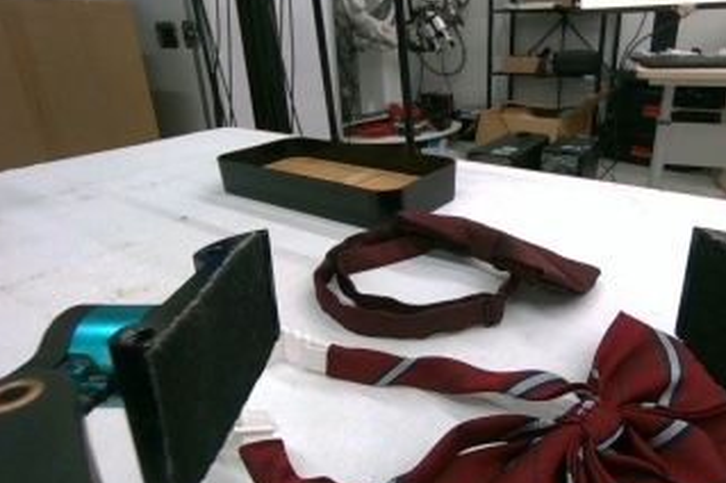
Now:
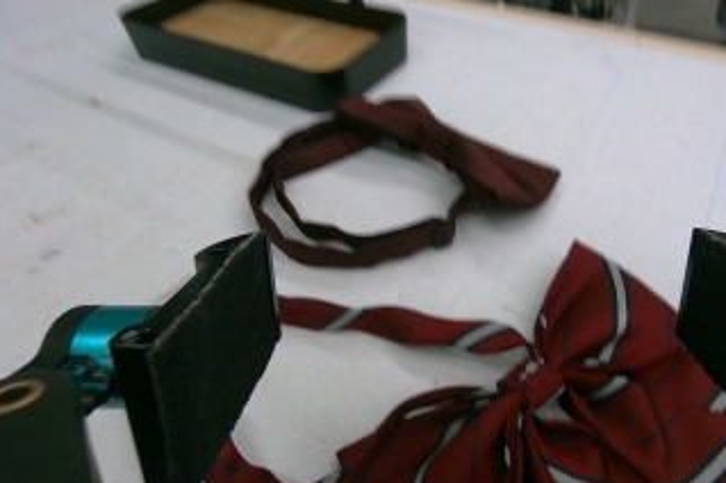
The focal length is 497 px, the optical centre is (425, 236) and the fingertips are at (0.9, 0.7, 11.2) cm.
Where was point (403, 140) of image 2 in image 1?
[455, 241]
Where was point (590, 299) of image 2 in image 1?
[641, 356]
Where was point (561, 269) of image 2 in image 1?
[609, 333]
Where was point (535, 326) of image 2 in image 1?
[588, 378]
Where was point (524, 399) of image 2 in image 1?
[583, 433]
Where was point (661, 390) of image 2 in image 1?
out of view
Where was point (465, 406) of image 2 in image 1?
[522, 442]
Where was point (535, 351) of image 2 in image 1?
[590, 394]
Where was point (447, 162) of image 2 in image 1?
[494, 258]
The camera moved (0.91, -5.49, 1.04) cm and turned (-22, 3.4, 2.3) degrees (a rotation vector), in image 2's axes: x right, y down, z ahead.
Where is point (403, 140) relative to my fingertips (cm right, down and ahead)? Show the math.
Same point in image 1: (455, 241)
Lens distortion: small
Without the rotation = (455, 241) rotated by (22, -3.4, -2.3) degrees = (422, 40)
Shift in y = 40 − 140 = -100 px
Pixels from centre = 40 − 236 = -196 px
Depth = (focal length × move down − pixels from centre × move ahead) ÷ shift = (497 × (-5.49) − (-196) × 1.04) ÷ (-100) = (-2728.53 − (-203.84)) ÷ (-100) = -2524.69 ÷ (-100) = 25.2 cm
Right of the camera = (x − centre x) × depth ÷ focal length = (403 − 425) × 25.2 ÷ 497 = -1.1 cm
Down from the camera = (y − centre y) × depth ÷ focal length = (140 − 236) × 25.2 ÷ 497 = -4.9 cm
From the fingertips = (right, down, depth) − fingertips = (-1.1, -4.9, 25.2) − (0.9, 0.7, 11.2) = (-2.0, -5.6, 14.0) cm
Is that point where the fingertips would close? no
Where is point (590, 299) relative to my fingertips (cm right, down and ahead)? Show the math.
Same point in image 1: (641, 356)
Lens distortion: small
Without the rotation = (641, 356) rotated by (22, -3.4, -2.3) degrees = (604, 154)
Shift in y = 154 − 299 = -145 px
Pixels from centre = 154 − 236 = -82 px
Depth = (focal length × move down − pixels from centre × move ahead) ÷ shift = (497 × (-5.49) − (-82) × 1.04) ÷ (-145) = (-2728.53 − (-85.28)) ÷ (-145) = -2643.25 ÷ (-145) = 18.2 cm
Right of the camera = (x − centre x) × depth ÷ focal length = (590 − 425) × 18.2 ÷ 497 = 6.0 cm
Down from the camera = (y − centre y) × depth ÷ focal length = (299 − 236) × 18.2 ÷ 497 = 2.3 cm
From the fingertips = (right, down, depth) − fingertips = (6.0, 2.3, 18.2) − (0.9, 0.7, 11.2) = (5.1, 1.6, 7.0) cm
Is that point where the fingertips would close? no
